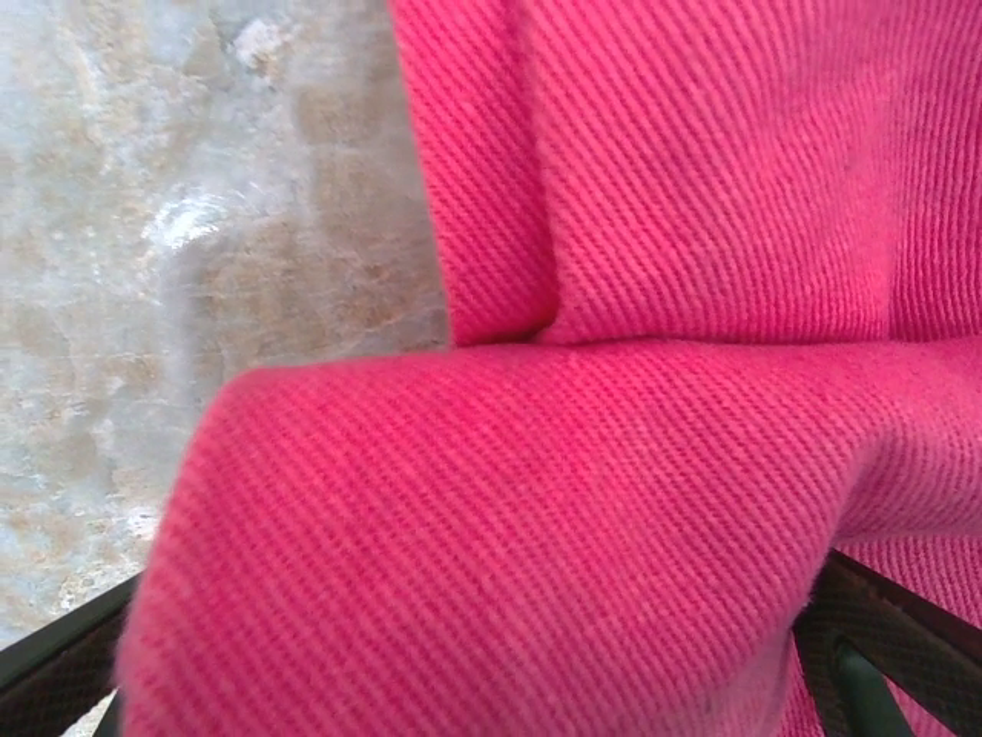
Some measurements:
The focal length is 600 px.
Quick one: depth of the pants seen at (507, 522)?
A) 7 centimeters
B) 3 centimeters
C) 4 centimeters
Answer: A
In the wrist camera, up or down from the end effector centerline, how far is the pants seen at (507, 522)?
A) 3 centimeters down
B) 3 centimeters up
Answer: B
